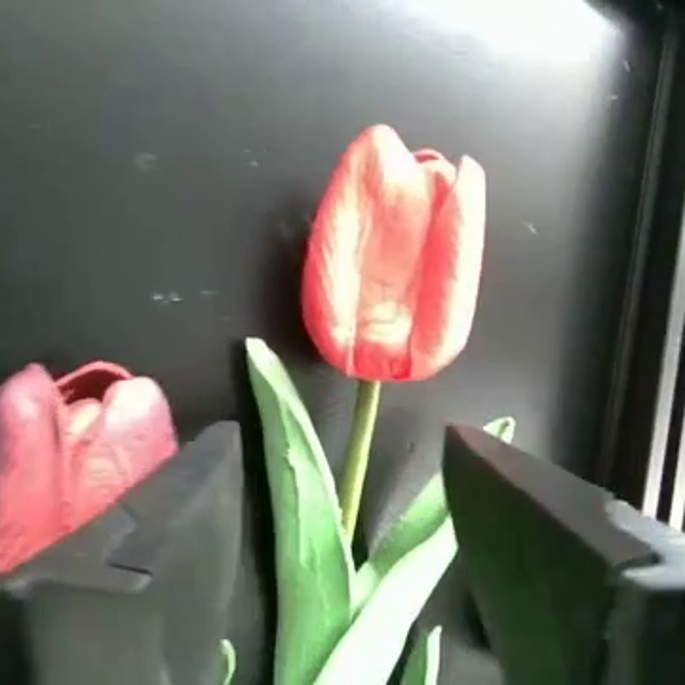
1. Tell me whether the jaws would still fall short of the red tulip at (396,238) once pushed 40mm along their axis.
nope
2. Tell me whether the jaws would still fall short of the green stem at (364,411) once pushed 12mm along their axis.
yep
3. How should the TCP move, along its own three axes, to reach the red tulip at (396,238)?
right 8mm, up 33mm, forward 18mm
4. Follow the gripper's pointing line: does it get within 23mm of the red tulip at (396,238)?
nope
